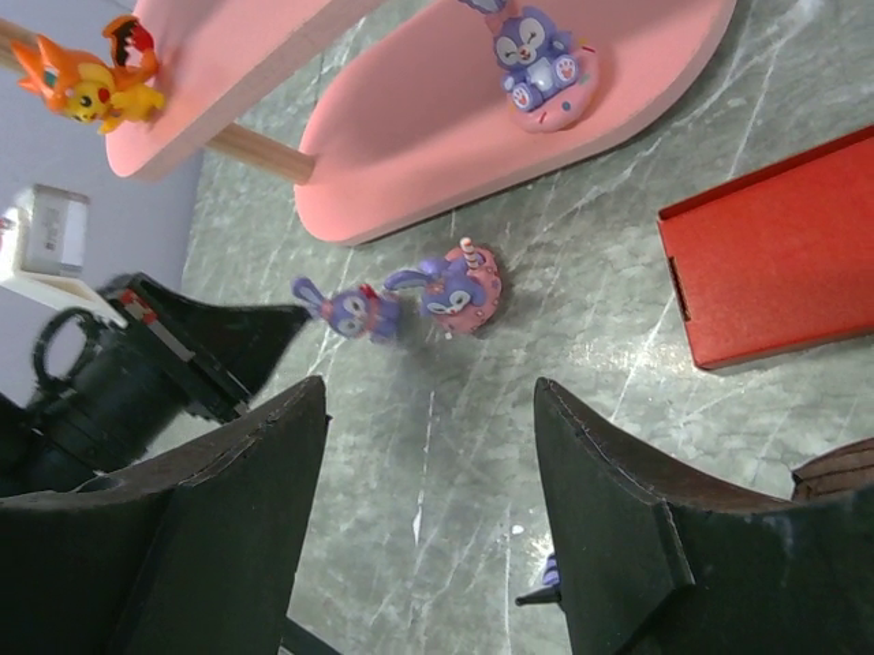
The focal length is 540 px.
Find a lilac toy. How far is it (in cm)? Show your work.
Pixel: (357, 313)
Opposite edges: (306, 305), (400, 317)
Size in pixels = √((400 − 306)² + (317 − 305)²) = 95 px
Actual size ≈ 7.3 cm
Depth = focal length × actual size / size in pixels = 540 × 7.3 / 95 = 41.5 cm
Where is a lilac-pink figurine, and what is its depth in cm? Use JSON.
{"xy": [459, 283], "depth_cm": 34.0}
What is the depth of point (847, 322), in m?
0.221
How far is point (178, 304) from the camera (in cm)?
30.4
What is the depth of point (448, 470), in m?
0.379
